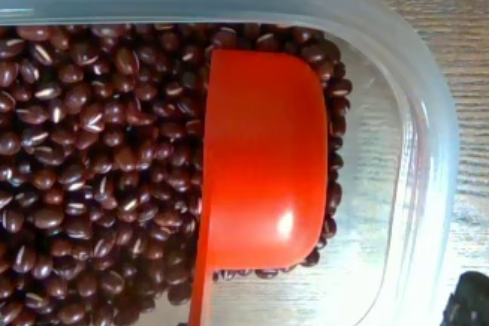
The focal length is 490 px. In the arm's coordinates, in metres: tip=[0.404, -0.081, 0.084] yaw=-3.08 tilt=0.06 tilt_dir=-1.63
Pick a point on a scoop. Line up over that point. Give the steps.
Scoop: pixel (263, 147)
Where the gripper would land: (220, 229)
Error right in the picture ≈ 0.009 m
Error up in the picture ≈ 0.018 m
Picture right, in the arm's axes = (cos(yaw), sin(yaw)) = (cos(-3.08), sin(-3.08)) = (-0.998, -0.062)
Picture up, in the arm's axes = (-sin(yaw), cos(yaw)) = (0.062, -0.998)
Move = error right × picture right + error up × picture up = 0.009 × (-0.998, -0.062) + 0.018 × (0.062, -0.998) = (-0.008, -0.019) m
Target = tip + move = (0.404, -0.081) + (-0.008, -0.019) = (0.396, -0.100) m
Length of the move = √((-0.008)² + (-0.019)²) = 0.021 m
Lined up before moving (within 0.02 m)? 0.021 ≥ 0.02, so no
